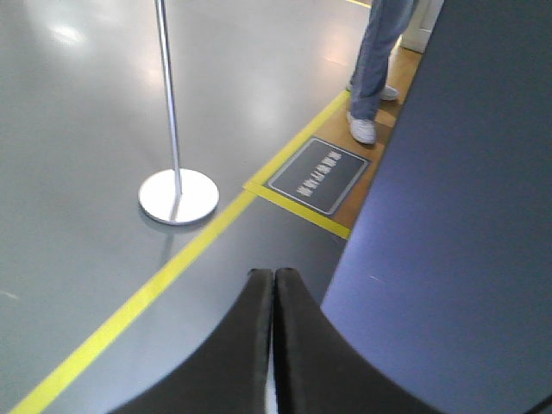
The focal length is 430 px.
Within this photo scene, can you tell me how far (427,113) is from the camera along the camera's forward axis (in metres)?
0.51

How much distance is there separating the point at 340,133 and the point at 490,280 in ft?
4.91

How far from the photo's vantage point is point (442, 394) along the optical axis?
0.78m

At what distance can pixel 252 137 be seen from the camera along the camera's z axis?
75.81 inches

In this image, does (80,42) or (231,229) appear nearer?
(231,229)

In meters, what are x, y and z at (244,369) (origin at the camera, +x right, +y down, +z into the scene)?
(-0.005, 0.029, 0.070)

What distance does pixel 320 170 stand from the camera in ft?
5.92

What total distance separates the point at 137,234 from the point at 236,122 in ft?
2.56

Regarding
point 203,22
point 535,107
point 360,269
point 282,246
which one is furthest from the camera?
point 203,22

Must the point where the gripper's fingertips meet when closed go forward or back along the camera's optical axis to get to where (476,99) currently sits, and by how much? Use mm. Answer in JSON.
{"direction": "forward", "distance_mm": 350}

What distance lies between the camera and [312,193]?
1689 millimetres

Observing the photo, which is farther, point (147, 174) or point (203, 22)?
point (203, 22)

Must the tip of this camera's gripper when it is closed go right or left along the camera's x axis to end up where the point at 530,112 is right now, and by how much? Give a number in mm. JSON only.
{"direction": "right", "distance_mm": 264}

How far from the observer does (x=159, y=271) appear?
1.34m

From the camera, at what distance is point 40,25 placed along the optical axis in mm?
2496

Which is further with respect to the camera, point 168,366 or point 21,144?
point 21,144

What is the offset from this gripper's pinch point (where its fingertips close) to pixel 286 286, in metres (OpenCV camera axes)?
(0.002, -0.007, -0.017)

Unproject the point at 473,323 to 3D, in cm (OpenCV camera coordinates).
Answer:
(29.8, 19.9, 65.1)

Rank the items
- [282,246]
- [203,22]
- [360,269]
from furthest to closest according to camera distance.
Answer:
[203,22], [282,246], [360,269]

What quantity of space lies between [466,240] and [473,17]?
0.938ft

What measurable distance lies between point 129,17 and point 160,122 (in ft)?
3.92

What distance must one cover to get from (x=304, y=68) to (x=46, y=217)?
1.62 m

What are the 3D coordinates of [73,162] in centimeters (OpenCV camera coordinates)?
(-78.0, -11.5, 165.9)

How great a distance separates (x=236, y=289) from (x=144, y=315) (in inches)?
10.83

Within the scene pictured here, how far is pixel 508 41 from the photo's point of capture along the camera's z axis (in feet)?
1.39

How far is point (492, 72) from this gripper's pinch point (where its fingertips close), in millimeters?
425

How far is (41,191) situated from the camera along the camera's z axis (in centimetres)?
152.5
